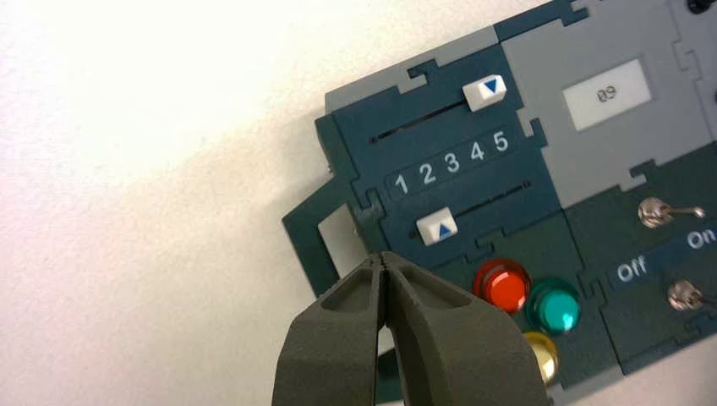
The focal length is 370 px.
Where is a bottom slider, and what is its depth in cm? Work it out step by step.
Position in the image: (436, 228)
Edges: (420, 234), (454, 219)
Size in the image = √((454 − 420)² + (234 − 219)²) = 37 px
Physical size ≈ 1.9 cm
Depth = focal length × physical size ÷ size in the image = 370 × 1.9 ÷ 37 = 19.0 cm
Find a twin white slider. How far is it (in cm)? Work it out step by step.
Position in the image: (484, 91)
Edges: (480, 80), (491, 105)
Size in the image = √((491 − 480)² + (105 − 80)²) = 27 px
Physical size ≈ 1.4 cm
Depth = focal length × physical size ÷ size in the image = 370 × 1.4 ÷ 27 = 19.2 cm
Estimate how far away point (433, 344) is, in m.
0.075
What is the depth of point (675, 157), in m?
0.212
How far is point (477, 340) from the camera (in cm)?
7.4
